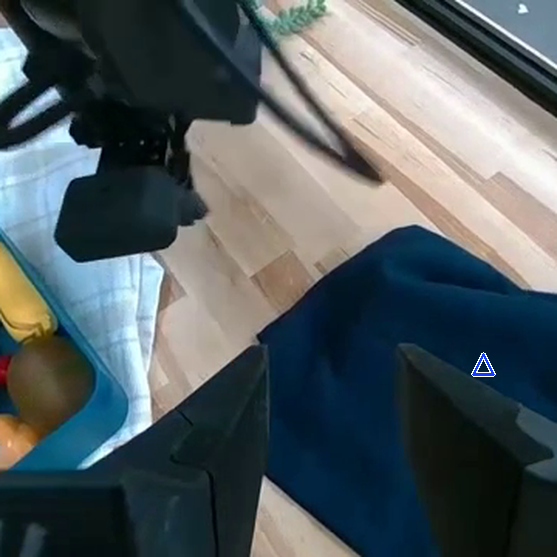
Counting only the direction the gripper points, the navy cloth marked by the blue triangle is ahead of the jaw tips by 0.18 metres.
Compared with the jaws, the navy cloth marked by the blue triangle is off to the right.
